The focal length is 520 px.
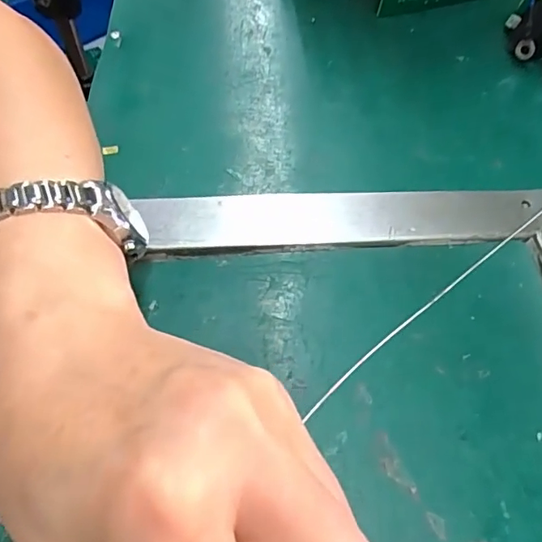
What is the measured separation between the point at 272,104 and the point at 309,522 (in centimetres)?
25.4

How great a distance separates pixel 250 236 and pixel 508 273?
0.128 metres

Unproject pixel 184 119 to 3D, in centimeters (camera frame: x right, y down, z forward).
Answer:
(-5.0, -8.8, 30.0)

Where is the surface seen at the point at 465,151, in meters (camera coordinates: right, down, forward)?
(0.115, -0.071, 0.297)

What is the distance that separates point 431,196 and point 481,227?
0.100 feet

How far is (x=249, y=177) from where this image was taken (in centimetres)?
28.1

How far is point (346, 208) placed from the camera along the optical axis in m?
0.265

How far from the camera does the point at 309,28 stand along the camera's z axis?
0.362 m

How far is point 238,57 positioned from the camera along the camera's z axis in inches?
13.46

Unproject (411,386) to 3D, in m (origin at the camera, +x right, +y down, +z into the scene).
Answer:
(0.060, 0.049, 0.225)

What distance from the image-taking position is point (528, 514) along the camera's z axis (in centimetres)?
19.9

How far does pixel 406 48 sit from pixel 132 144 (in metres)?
0.203

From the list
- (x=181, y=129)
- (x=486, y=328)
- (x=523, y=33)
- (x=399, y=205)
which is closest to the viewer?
(x=486, y=328)

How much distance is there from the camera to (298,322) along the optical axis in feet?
0.790

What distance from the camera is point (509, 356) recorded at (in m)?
0.232

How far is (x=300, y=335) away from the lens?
9.35 inches

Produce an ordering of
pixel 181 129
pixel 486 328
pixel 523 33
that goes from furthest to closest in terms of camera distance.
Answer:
pixel 523 33 → pixel 181 129 → pixel 486 328

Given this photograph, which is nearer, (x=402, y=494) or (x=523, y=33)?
(x=402, y=494)

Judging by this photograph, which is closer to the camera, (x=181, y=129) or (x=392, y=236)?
(x=392, y=236)

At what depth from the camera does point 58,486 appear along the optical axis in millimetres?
123

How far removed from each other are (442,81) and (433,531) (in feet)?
0.872

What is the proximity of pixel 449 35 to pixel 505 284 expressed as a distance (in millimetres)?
219

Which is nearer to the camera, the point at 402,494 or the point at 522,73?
the point at 402,494
